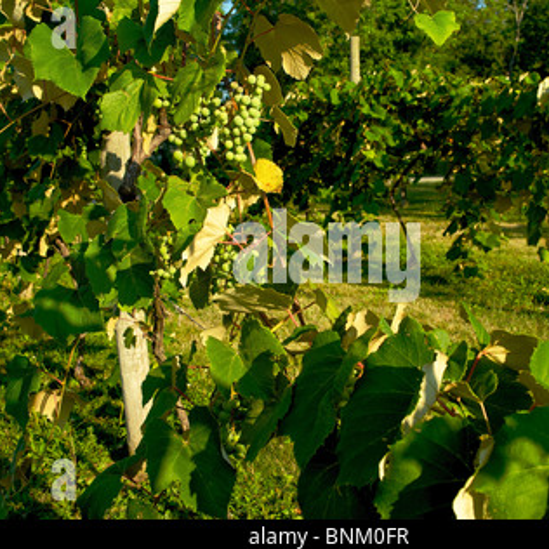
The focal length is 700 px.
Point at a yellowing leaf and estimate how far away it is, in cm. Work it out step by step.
Location: (287, 44)
Opposite edges: (254, 21), (313, 63)
Apparent size = √((313 − 254)² + (63 − 21)²) = 72 px
True size ≈ 9.0 cm
Distance from the camera = focal length × true size ÷ apparent size = 700 × 9.0 ÷ 72 = 87.5 cm
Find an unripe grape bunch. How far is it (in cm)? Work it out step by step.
Location: (219, 125)
Opposite edges: (174, 157), (270, 89)
Apparent size = √((270 − 174)² + (157 − 89)²) = 118 px
True size ≈ 14.8 cm
Distance from the camera = focal length × true size ÷ apparent size = 700 × 14.8 ÷ 118 = 87.8 cm
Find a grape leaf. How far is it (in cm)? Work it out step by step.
Location: (320, 393)
Opposite edges: (299, 466), (337, 334)
Apparent size = √((337 − 299)² + (466 − 334)²) = 137 px
True size ≈ 13.6 cm
Distance from the camera = focal length × true size ÷ apparent size = 700 × 13.6 ÷ 137 = 69.5 cm
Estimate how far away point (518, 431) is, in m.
0.579
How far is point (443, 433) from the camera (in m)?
0.612
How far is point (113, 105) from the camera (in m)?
0.828
